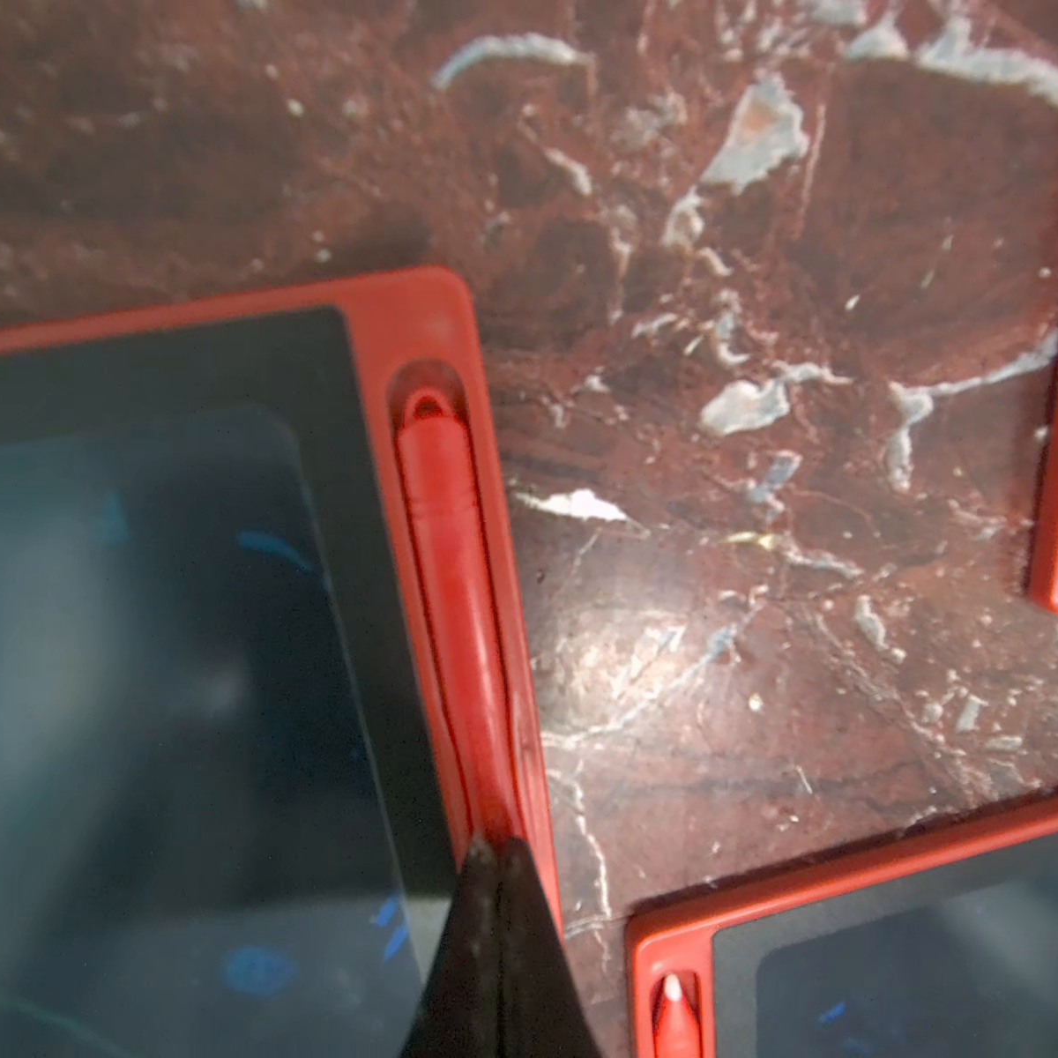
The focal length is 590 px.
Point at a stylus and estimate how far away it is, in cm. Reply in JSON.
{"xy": [447, 586], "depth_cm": 8.1}
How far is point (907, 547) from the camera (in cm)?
9.6
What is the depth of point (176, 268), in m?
0.069
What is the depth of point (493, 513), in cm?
8.1
